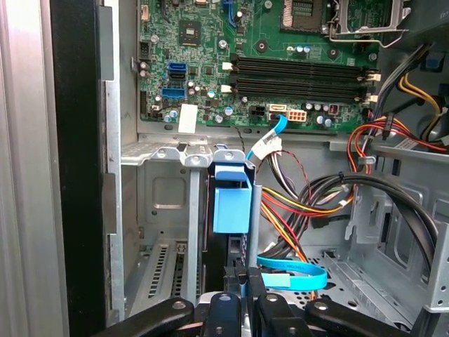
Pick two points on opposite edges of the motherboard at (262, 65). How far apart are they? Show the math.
Actual size ≈ 24.2 cm
Opposite edges: (139, 65), (376, 65)
Apparent size = 376 − 139 = 237 px
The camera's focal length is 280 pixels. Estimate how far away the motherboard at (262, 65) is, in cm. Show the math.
Depth = focal length × actual size / apparent size = 280 × 24.2 / 237 = 28.6 cm
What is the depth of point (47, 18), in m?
0.267
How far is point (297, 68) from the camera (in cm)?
27.8
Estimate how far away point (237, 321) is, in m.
0.093
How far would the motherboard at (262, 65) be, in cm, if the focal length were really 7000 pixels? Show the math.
Depth = focal length × actual size / apparent size = 7000 × 24.2 / 237 = 714.8 cm
